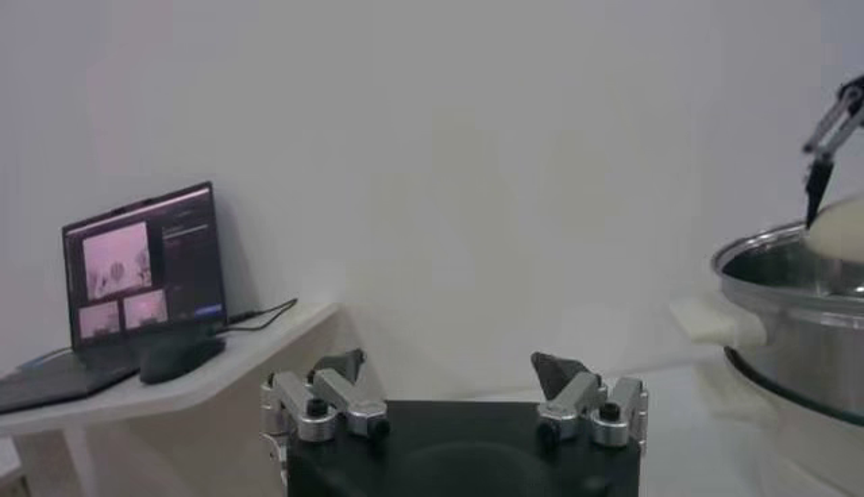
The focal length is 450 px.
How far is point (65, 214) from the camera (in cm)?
87.8
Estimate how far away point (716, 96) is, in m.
0.60
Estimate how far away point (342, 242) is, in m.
0.75
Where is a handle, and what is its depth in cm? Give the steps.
Pixel: (716, 322)
Endpoints: (671, 312), (762, 324)
Apparent size = sqrt((762 - 671)^2 + (324 - 312)^2) = 92 px
Physical size ≈ 6.5 cm
Depth = focal length * physical size / apparent size = 450 * 6.5 / 92 = 31.8 cm
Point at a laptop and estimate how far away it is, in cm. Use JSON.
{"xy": [145, 291], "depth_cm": 79.6}
